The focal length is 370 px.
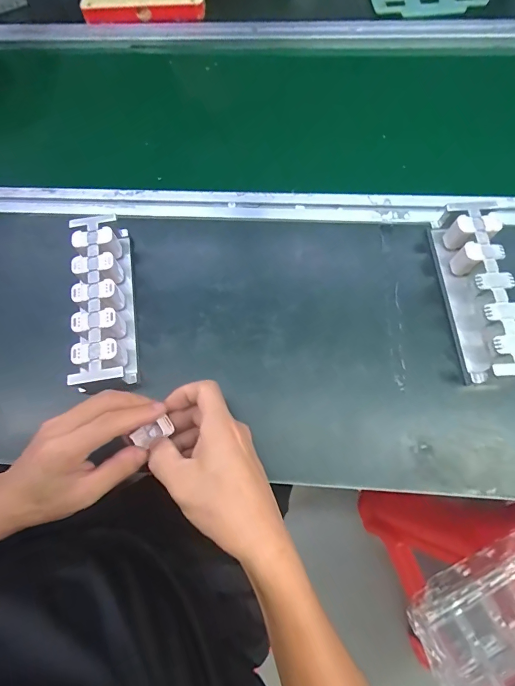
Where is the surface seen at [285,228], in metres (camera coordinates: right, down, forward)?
(0.033, -0.141, 0.450)

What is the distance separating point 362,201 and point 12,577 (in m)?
0.524

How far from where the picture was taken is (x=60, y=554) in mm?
343

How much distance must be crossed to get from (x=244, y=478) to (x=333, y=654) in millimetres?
122

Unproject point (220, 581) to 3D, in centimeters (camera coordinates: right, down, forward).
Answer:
(-4.1, 25.1, 40.8)

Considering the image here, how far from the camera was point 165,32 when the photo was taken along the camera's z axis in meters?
0.587

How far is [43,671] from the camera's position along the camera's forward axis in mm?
231

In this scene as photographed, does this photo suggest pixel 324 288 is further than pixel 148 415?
Yes

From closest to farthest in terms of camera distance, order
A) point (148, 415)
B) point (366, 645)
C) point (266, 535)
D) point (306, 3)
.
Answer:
1. point (266, 535)
2. point (148, 415)
3. point (306, 3)
4. point (366, 645)

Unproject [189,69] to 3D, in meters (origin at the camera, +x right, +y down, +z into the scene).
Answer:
(-0.121, -0.486, 0.629)

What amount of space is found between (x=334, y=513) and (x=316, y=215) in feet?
2.740

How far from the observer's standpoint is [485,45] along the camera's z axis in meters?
0.572

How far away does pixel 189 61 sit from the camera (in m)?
0.603

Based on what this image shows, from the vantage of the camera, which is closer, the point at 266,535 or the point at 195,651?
the point at 266,535

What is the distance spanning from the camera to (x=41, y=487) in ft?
0.911

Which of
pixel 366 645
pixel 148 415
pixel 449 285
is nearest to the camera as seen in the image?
pixel 148 415

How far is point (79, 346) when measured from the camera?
352 mm

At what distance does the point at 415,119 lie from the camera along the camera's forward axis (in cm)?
65.4

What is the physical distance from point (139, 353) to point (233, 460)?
0.175 metres

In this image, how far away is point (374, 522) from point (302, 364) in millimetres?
770

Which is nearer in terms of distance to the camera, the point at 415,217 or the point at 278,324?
the point at 278,324

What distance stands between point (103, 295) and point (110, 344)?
0.178 feet

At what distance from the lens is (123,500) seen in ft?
1.369
